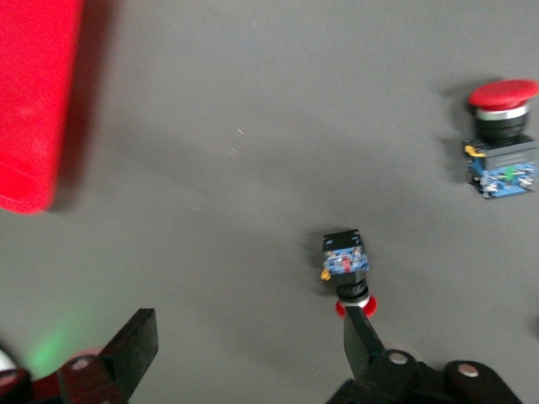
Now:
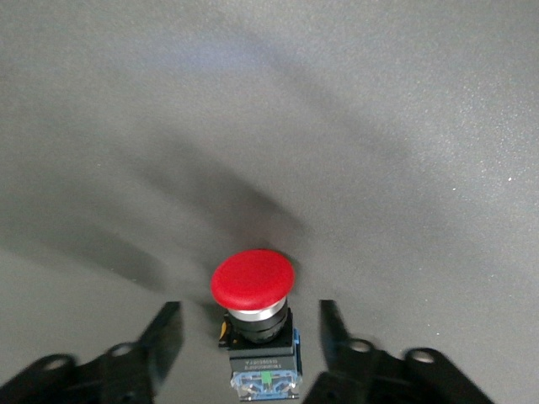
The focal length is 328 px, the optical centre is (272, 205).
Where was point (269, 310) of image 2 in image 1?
[518, 109]
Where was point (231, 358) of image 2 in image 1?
[483, 160]
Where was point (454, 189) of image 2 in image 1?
out of view
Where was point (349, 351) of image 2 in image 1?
on the gripper
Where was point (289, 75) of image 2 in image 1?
out of view
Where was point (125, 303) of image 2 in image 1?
[378, 151]
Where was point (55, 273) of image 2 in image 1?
[330, 132]
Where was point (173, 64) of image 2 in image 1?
out of view
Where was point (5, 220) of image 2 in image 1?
[303, 93]
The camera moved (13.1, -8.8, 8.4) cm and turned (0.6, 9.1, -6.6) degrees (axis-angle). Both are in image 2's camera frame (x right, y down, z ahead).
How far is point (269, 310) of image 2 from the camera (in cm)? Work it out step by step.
Same point in image 1: (518, 109)
Lens distortion: small
Corrected for the turn = (518, 109) rotated by (-0.6, -9.1, 6.6) degrees = (452, 145)
Disparity in x = 452 − 269 = 183 px
Pixels from centre = 452 − 272 = 180 px
Depth = (focal length × move right − pixels from centre × move ahead) / disparity = (328 × 13.1 − 180 × 8.4) / 183 = (4296.8 − 1512) / 183 = 2784.8 / 183 = 15.2 cm
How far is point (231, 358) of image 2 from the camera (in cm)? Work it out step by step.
Same point in image 1: (483, 160)
Lens distortion: small
Corrected for the turn = (483, 160) rotated by (-0.6, -9.1, 6.6) degrees = (419, 187)
Disparity in x = 419 − 231 = 188 px
Pixels from centre = 419 − 272 = 147 px
Depth = (focal length × move right − pixels from centre × move ahead) / disparity = (328 × 13.1 − 147 × 8.4) / 188 = (4296.8 − 1234.8) / 188 = 3062 / 188 = 16.3 cm
